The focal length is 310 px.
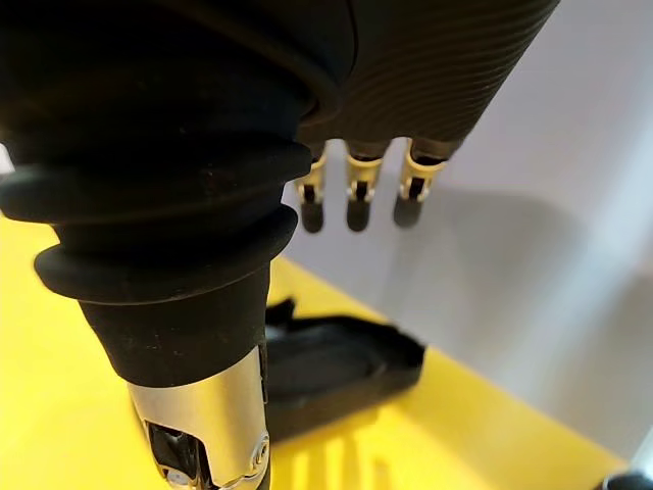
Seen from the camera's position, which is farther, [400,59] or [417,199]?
[417,199]

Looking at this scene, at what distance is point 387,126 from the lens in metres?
0.093

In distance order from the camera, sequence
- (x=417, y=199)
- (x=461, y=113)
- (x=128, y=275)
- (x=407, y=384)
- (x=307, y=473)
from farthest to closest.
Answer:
(x=407, y=384) → (x=307, y=473) → (x=417, y=199) → (x=461, y=113) → (x=128, y=275)

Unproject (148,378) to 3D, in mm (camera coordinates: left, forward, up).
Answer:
(41, 73, -29)

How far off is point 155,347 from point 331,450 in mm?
229

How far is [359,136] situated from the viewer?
0.100 m

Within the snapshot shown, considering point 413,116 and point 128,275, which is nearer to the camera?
point 128,275

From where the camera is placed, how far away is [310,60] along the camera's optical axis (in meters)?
0.056

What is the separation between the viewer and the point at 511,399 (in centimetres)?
39.2

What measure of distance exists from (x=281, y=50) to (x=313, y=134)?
0.052m

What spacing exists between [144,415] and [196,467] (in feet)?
0.070

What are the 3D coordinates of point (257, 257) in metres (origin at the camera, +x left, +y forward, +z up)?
(0.013, 0.063, 0.000)

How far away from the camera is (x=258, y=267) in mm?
65

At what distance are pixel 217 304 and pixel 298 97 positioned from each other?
1.82 inches

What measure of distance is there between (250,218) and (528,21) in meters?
0.064

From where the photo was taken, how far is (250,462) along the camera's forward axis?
0.326 feet

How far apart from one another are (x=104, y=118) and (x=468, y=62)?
2.80 inches

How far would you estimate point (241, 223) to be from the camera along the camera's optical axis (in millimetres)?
61

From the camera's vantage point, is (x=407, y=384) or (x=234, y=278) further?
(x=407, y=384)

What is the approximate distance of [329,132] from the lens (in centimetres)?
9.9

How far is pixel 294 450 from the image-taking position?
239mm

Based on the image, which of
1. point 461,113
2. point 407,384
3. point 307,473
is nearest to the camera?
point 461,113

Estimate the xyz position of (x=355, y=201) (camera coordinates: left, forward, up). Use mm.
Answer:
(-20, 162, 29)
